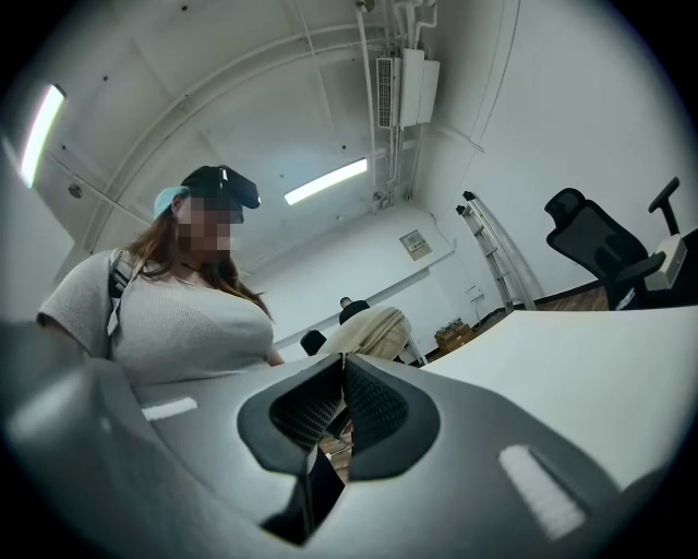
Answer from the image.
Looking at this photo, would you say the spot at pixel (490, 269) is nearer to the camera than the spot at pixel (378, 236)? True or false?
Answer:
True
Looking at this photo, would you say the spot at pixel (327, 182) is nearer to the camera than the spot at pixel (396, 199)? True or false?
Answer:
True
Looking at this photo, would you say the spot at pixel (442, 317) is nearer to the camera than the spot at pixel (343, 176)? True or false?
Answer:
False
